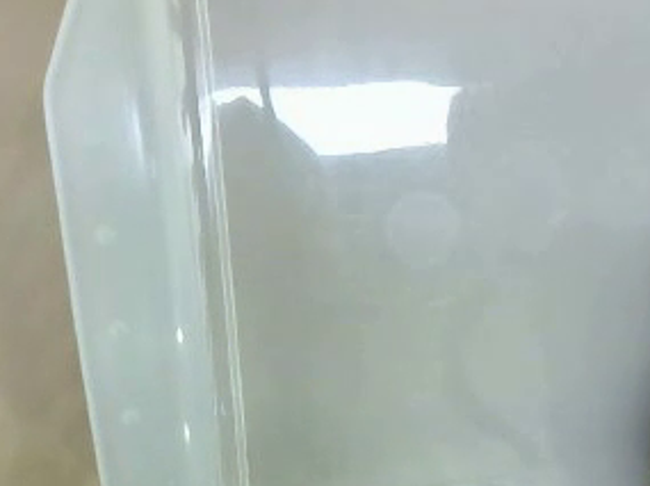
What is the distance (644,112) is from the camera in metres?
0.181

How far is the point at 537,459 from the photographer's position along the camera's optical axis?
195 mm

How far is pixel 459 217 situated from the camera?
176 mm

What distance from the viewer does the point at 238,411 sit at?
17.8 cm

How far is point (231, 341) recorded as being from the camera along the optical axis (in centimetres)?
17.0

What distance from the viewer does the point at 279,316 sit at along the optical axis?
17.2cm

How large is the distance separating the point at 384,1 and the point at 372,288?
0.059m

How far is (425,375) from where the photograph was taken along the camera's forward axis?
181 millimetres

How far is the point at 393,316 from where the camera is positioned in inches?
6.96

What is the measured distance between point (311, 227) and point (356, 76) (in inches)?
1.25

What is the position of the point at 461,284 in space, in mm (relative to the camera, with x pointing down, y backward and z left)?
(8, -179, -30)

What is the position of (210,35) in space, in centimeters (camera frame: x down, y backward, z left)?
(-4.0, -15.6, 2.1)

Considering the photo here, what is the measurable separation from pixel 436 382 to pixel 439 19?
0.256 feet

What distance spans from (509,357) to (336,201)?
0.056 m

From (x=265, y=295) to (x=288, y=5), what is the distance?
0.192 feet

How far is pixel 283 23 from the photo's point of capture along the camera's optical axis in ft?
0.516

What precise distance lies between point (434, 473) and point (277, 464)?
0.122 ft

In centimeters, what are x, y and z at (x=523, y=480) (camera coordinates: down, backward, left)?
(5.7, -19.5, -5.0)
